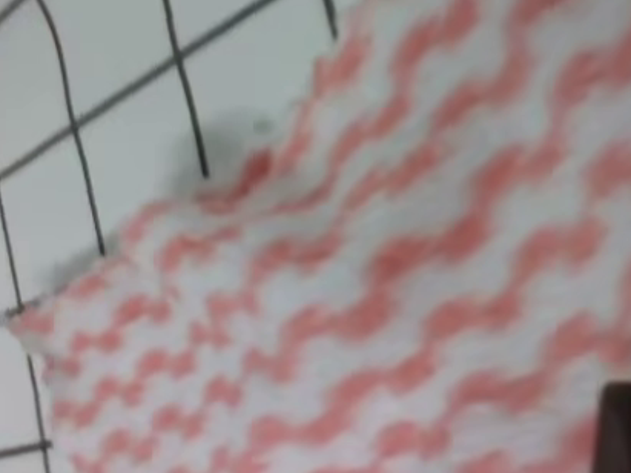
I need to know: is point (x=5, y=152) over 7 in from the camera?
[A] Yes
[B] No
[A] Yes
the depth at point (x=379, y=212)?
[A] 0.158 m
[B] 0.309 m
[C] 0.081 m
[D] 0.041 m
[A] 0.158 m
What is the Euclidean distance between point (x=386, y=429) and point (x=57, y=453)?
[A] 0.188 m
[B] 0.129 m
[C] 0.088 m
[B] 0.129 m
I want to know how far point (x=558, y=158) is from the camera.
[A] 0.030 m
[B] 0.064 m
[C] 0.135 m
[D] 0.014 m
[C] 0.135 m
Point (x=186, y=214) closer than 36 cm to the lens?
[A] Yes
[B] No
[A] Yes
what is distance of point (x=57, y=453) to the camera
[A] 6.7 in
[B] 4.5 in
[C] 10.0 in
[C] 10.0 in
